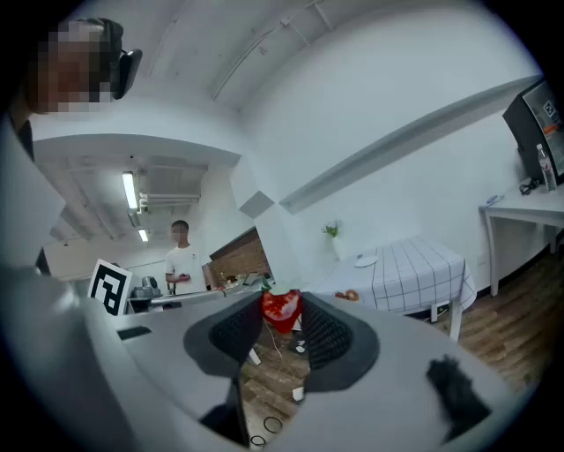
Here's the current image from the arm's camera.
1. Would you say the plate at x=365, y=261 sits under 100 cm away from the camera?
Yes.
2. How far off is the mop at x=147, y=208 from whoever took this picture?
Not visible.
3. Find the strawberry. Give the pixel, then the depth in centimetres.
x=282, y=311, 9.4 cm
